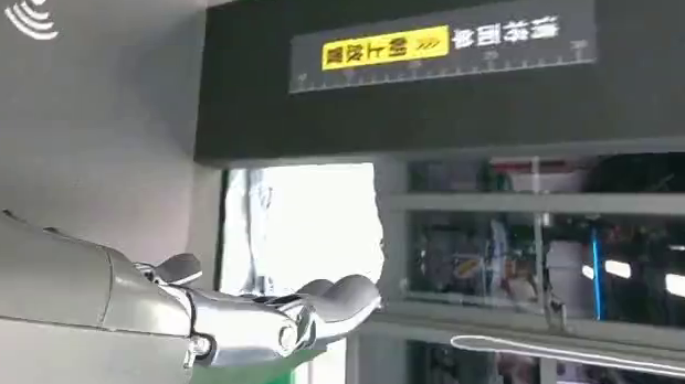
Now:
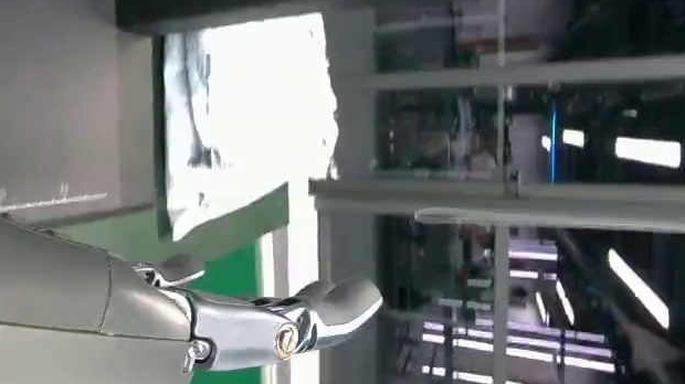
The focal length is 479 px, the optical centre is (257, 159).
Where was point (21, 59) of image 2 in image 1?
[115, 190]
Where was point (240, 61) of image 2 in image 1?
[297, 192]
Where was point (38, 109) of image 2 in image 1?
[122, 235]
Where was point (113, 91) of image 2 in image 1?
[184, 218]
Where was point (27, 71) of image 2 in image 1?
[118, 200]
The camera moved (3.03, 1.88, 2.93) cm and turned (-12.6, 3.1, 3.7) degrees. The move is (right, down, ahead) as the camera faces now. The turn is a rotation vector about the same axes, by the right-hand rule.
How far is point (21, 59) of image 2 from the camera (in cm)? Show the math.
Same point in image 1: (115, 190)
Lens distortion: small
With the camera's turn undone = (115, 190) rotated by (12.6, -3.1, -3.7) degrees = (84, 94)
Disparity in x = 84 - 21 = 63 px
Pixels from centre = 84 - 257 = -173 px
Depth = (focal length * move right - pixels from centre * move ahead) / disparity = (479 * 3.03 - (-173) * 2.93) / 63 = (1451.37 - (-506.89)) / 63 = 1958.26 / 63 = 31.1 cm
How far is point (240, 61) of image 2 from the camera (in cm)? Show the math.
Same point in image 1: (297, 192)
Lens distortion: small
With the camera's turn undone = (297, 192) rotated by (12.6, -3.1, -3.7) degrees = (270, 84)
Disparity in x = 270 - 240 = 30 px
Pixels from centre = 270 - 257 = 13 px
Depth = (focal length * move right - pixels from centre * move ahead) / disparity = (479 * 3.03 - 13 * 2.93) / 30 = (1451.37 - 38.09) / 30 = 1413.28 / 30 = 47.1 cm
